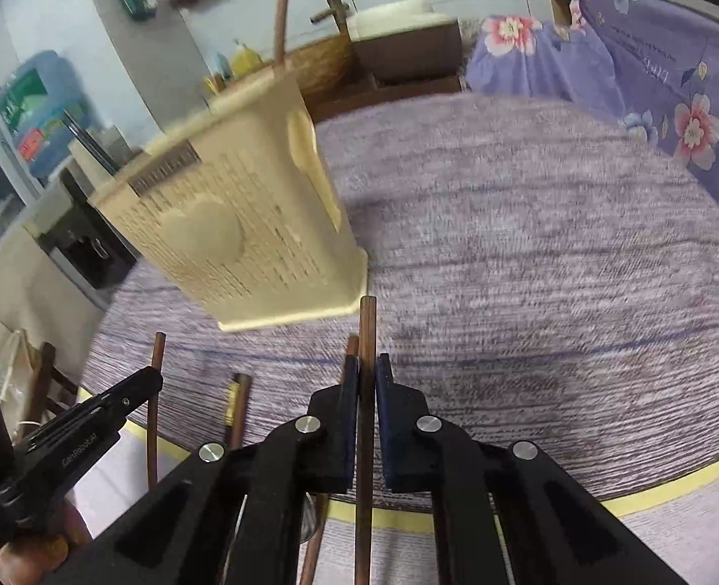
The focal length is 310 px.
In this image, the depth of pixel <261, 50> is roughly 82.4 cm.
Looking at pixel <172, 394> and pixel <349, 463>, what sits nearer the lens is pixel <349, 463>.
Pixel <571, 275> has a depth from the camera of 17.3 cm.
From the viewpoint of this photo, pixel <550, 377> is 14.4 cm away.
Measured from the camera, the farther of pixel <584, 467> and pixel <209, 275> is pixel <209, 275>.
